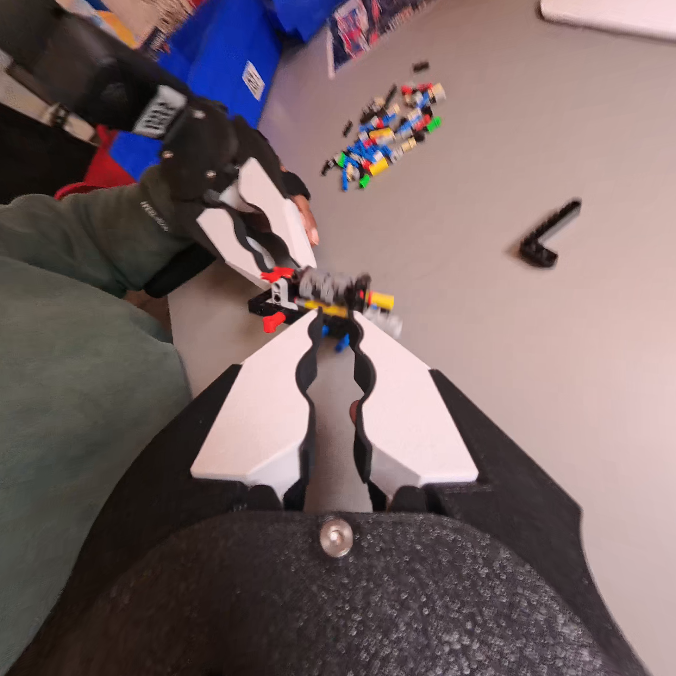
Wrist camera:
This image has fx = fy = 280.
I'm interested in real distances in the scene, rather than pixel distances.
1. how far the spot at pixel x=640, y=41 from the spot at pixel x=49, y=93
The direct distance between the spot at pixel x=640, y=41 and the spot at pixel x=49, y=93 works out to 357 mm.
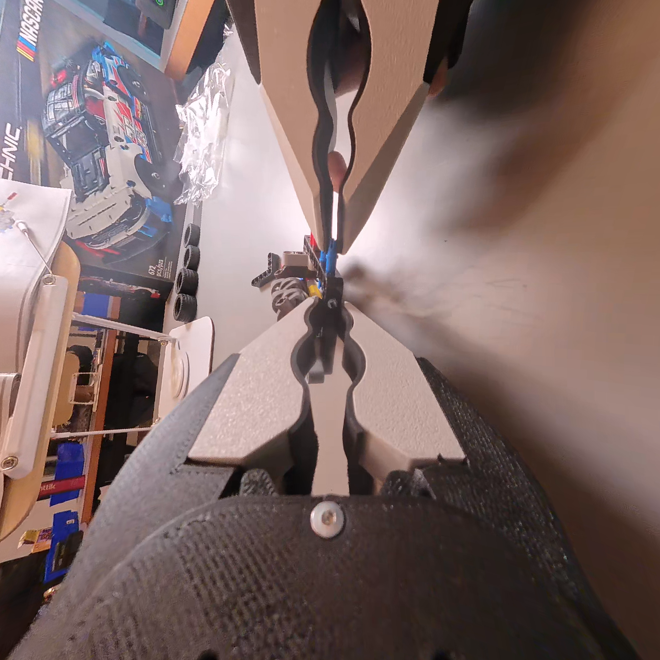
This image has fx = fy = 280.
2. how far the spot at pixel x=223, y=118 from the spot at pixel x=35, y=487
The direct distance between the spot at pixel x=223, y=118 and the spot at pixel x=35, y=487 works out to 523 mm.
